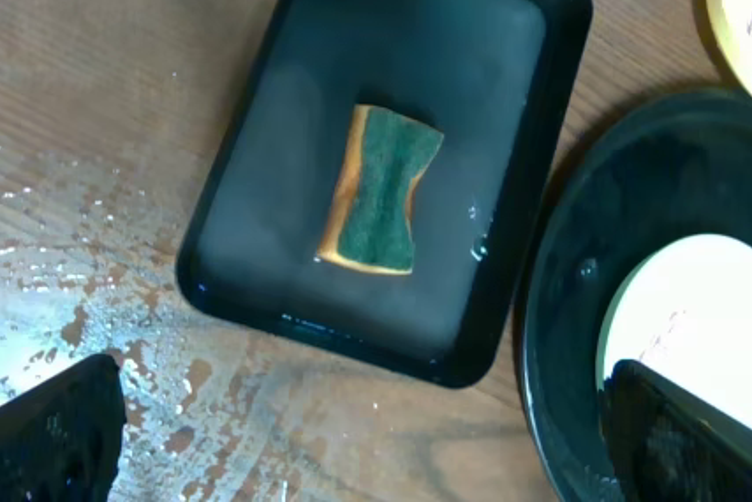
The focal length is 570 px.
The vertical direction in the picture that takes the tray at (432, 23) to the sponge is down.
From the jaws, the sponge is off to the right as seen in the photo.
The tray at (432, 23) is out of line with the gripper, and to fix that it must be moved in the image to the left.
